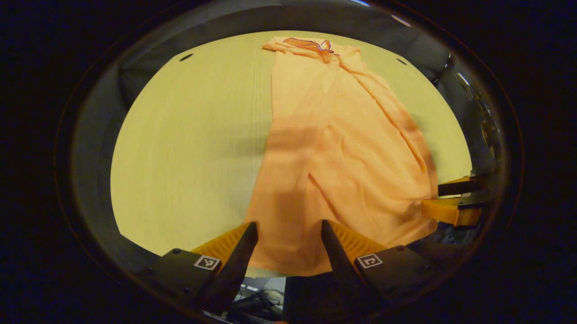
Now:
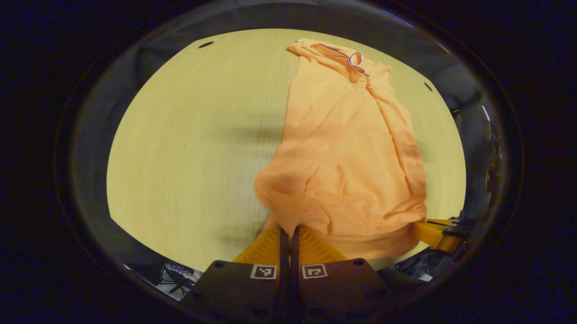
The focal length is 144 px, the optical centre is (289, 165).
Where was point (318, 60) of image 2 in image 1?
[292, 51]
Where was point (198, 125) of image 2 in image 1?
[191, 128]
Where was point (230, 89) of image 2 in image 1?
[216, 93]
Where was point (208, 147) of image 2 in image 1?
[203, 144]
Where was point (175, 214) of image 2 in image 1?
[179, 219]
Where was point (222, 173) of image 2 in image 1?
[221, 165]
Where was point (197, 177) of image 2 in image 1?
[197, 175]
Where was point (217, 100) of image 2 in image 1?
[206, 103]
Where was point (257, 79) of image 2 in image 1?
[239, 80]
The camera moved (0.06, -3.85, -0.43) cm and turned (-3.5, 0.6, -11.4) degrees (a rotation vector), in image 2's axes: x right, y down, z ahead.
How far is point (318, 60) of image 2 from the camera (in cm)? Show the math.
In image 1: (292, 51)
Lens distortion: too large to triangulate
Depth ≈ 22.0 cm
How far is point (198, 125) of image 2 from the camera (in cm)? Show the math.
In image 1: (191, 128)
Lens distortion: too large to triangulate
Depth ≈ 18.2 cm
